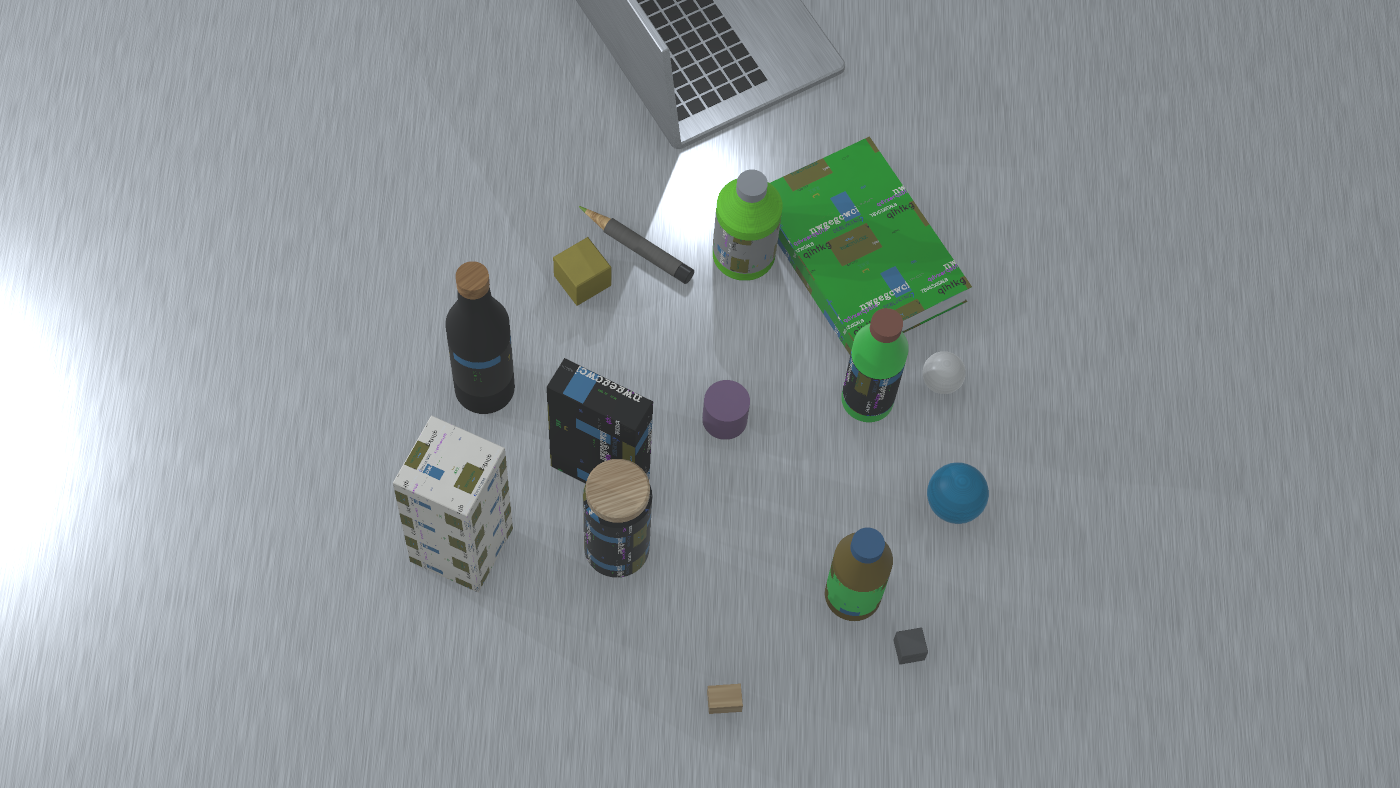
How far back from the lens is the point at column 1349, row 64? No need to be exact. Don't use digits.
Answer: Two hundred thirty-eight centimetres.
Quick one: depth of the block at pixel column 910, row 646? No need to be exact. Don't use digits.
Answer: Two hundred four centimetres.
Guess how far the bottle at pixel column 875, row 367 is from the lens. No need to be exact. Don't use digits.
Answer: Two hundred six centimetres.
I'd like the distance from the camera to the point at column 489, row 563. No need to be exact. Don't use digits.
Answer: Two hundred seven centimetres.
